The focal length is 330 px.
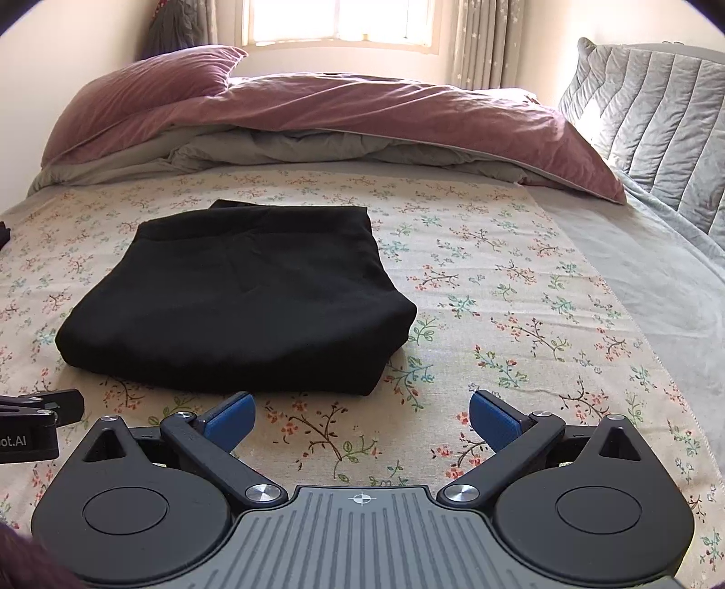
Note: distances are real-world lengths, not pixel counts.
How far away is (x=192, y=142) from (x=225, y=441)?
0.760 m

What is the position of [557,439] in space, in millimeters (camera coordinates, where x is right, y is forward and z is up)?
(50, 72, -33)

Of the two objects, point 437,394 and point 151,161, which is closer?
point 437,394

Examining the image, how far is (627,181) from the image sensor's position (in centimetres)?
79.0

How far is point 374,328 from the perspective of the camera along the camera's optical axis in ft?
0.729

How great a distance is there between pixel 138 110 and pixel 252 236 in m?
0.693

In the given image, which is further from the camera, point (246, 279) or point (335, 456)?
point (246, 279)

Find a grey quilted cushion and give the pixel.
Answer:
[657, 118]

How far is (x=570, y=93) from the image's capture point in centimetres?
111.9

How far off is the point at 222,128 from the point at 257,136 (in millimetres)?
92

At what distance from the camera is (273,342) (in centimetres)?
21.7

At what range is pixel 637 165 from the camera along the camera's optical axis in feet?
2.518

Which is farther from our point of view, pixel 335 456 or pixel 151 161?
pixel 151 161

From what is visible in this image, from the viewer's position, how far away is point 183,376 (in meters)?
0.205

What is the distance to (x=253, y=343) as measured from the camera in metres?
0.217

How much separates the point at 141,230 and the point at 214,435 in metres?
0.355

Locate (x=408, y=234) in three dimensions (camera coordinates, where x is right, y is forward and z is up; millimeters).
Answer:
(58, 432, 101)

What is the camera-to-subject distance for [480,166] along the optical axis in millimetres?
681
